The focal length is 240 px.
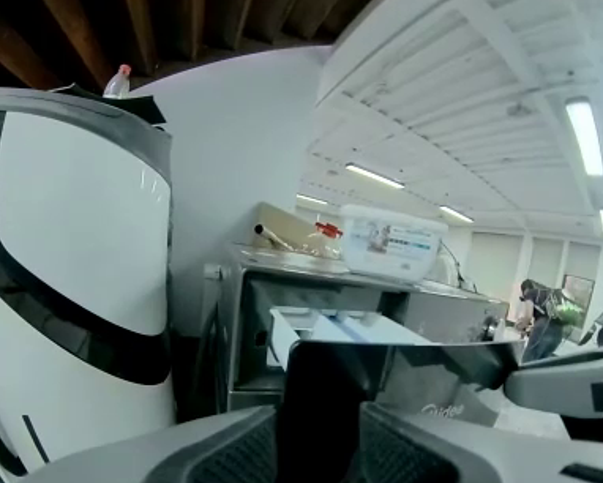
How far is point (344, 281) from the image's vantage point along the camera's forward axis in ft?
0.85

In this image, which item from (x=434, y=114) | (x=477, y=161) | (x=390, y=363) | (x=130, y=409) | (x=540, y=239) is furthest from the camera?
(x=540, y=239)

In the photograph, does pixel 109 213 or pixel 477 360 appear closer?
pixel 477 360

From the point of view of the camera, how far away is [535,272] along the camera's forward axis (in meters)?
4.38

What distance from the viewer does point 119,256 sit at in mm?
316

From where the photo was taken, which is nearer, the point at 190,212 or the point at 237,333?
the point at 237,333

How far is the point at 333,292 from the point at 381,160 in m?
4.39

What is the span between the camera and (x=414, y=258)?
32.9 cm

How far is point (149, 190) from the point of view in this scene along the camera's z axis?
36.9 cm

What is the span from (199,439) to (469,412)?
6.22 inches

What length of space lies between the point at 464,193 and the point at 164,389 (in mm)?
5613

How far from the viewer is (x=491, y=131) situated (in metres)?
2.38

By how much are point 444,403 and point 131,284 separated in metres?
0.42

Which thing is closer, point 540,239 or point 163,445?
point 163,445

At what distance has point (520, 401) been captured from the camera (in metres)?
0.10

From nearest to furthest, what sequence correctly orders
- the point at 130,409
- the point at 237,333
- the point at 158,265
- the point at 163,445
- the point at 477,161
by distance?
1. the point at 163,445
2. the point at 237,333
3. the point at 130,409
4. the point at 158,265
5. the point at 477,161

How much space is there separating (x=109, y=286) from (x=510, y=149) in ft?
13.06

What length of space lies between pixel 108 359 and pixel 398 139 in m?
3.87

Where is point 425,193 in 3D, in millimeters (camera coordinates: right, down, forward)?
(2767, -1184, 5078)

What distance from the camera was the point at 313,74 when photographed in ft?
5.93

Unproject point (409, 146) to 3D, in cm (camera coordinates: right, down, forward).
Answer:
(159.8, -151.0, 342.1)

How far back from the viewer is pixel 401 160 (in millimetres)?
3941

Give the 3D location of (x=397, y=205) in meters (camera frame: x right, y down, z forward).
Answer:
(2.229, -0.898, 5.452)
